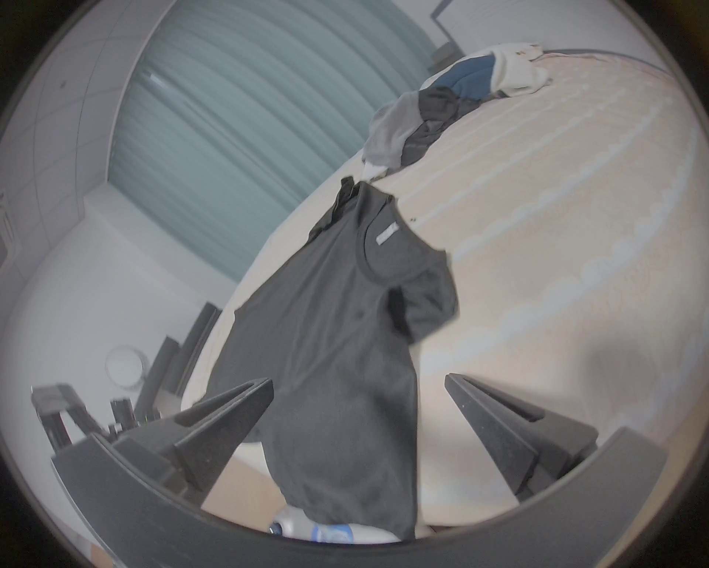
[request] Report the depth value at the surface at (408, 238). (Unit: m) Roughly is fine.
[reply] 0.20 metres
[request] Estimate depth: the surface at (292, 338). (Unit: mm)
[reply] 237 millimetres
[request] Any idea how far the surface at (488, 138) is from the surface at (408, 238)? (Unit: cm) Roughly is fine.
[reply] 21 centimetres
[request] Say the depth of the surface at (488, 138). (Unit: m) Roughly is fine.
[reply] 0.20 metres
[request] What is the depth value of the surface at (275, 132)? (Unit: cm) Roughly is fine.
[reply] 125 centimetres
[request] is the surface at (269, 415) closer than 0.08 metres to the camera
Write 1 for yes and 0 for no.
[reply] 0
